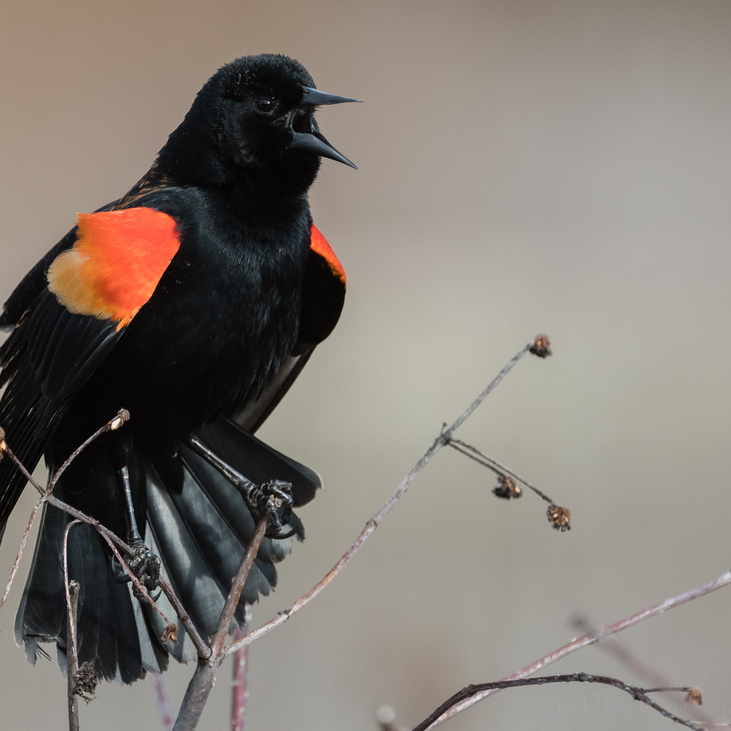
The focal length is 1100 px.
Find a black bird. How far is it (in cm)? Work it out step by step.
Position in the image: (179, 371)
Edges: (78, 656), (271, 55)
Size in the image = √((271 - 78)² + (656 - 55)²) = 631 px
Real size ≈ 19.0 cm
Depth = focal length · real size / size in the image = 1100 · 19.0 / 631 = 33.1 cm
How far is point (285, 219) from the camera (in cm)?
33.3
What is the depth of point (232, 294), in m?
0.318
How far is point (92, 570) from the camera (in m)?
0.348
